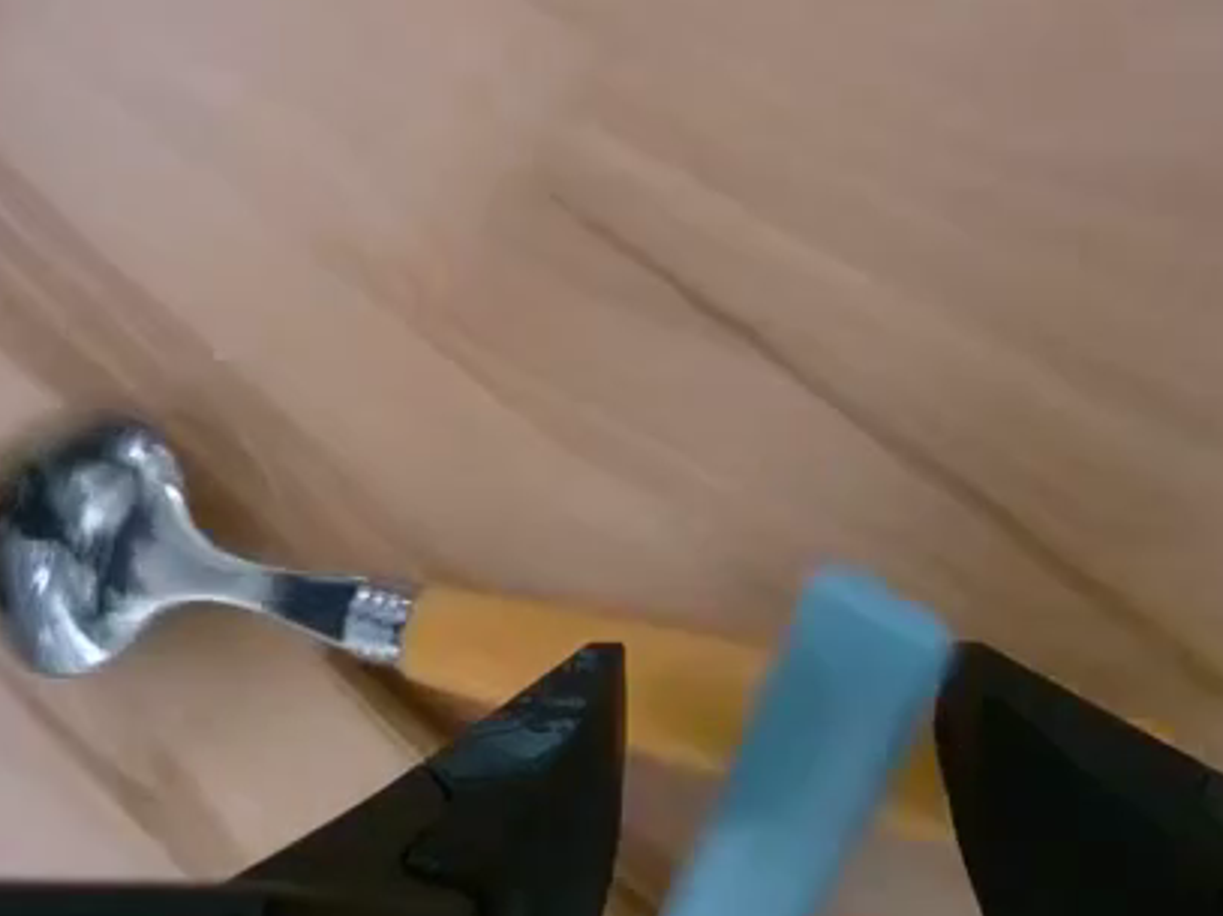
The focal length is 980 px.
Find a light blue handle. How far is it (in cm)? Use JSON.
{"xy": [851, 683], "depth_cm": 9.6}
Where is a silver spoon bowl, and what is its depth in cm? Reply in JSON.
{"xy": [103, 560], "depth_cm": 13.1}
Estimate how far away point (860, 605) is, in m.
0.10
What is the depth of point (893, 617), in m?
0.10
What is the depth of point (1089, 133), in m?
0.10
